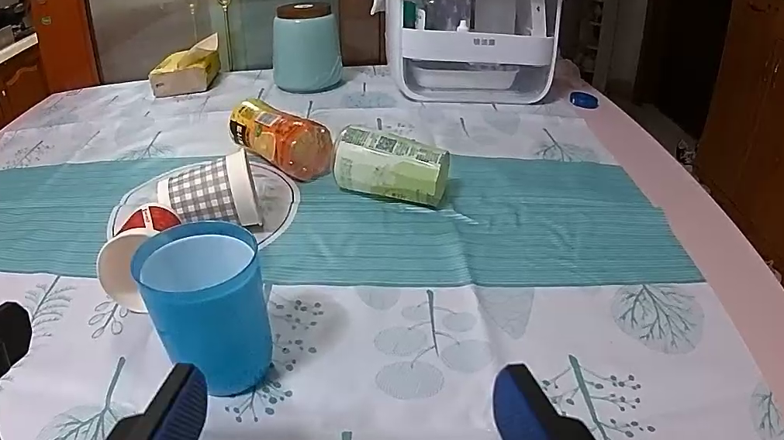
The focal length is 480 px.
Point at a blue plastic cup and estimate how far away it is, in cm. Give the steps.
Pixel: (199, 274)
Opposite edges: (151, 318), (265, 300)
Apparent size = sqrt((265 - 151)^2 + (318 - 300)^2) = 115 px
True size ≈ 6.6 cm
Depth = focal length * true size / apparent size = 480 * 6.6 / 115 = 27.5 cm
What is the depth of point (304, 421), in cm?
27.9
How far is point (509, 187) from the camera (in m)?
0.494
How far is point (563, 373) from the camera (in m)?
0.298
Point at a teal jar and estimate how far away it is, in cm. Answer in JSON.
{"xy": [307, 61], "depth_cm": 70.3}
